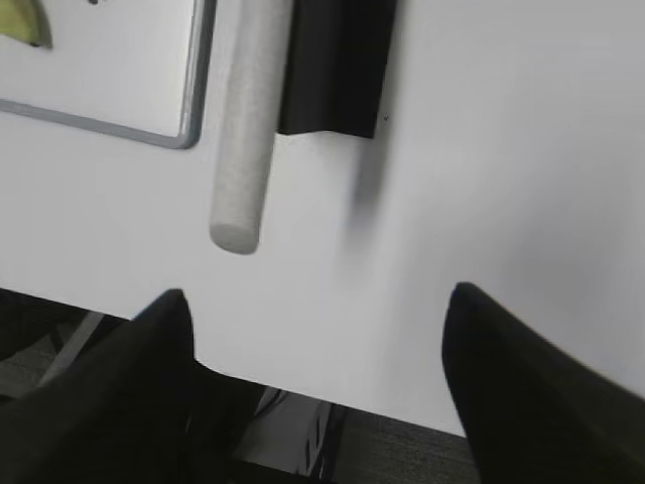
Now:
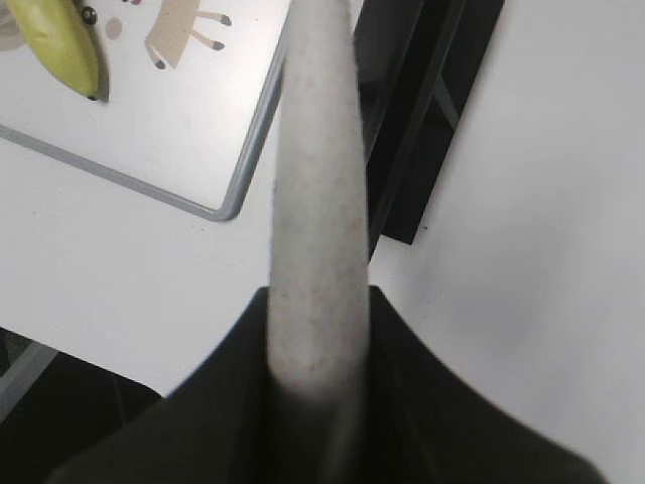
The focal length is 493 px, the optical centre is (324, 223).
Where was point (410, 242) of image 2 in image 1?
[371, 136]
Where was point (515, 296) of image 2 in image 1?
[489, 176]
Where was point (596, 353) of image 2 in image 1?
[583, 221]
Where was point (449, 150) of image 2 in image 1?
[395, 32]
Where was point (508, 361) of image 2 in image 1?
[492, 245]
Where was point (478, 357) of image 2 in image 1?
[460, 246]
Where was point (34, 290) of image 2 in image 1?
[24, 249]
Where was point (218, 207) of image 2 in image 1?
[175, 134]
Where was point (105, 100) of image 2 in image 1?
[49, 46]
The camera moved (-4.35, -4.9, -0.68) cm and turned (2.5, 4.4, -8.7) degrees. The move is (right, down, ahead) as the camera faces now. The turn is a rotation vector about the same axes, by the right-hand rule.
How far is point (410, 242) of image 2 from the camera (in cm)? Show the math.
Same point in image 1: (371, 136)
Lens distortion: small
Without the rotation = (371, 136) rotated by (-2.5, -4.4, 8.7) degrees = (344, 163)
Parallax in y = 163 - 242 = -79 px
Pixels from centre = 163 - 223 = -60 px
Depth = (focal length * move down - pixels from centre * move ahead) / parallax = (493 * (-4.9) - (-60) * (-0.68)) / (-79) = (-2415.7 - 40.8) / (-79) = -2456.5 / (-79) = 31.1 cm
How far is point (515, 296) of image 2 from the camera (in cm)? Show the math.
Same point in image 1: (489, 176)
Lens distortion: small
Without the rotation = (489, 176) rotated by (-2.5, -4.4, 8.7) degrees = (451, 220)
Parallax in y = 220 - 296 = -76 px
Pixels from centre = 220 - 223 = -3 px
Depth = (focal length * move down - pixels from centre * move ahead) / parallax = (493 * (-4.9) - (-3) * (-0.68)) / (-76) = (-2415.7 - 2.04) / (-76) = -2417.74 / (-76) = 31.8 cm
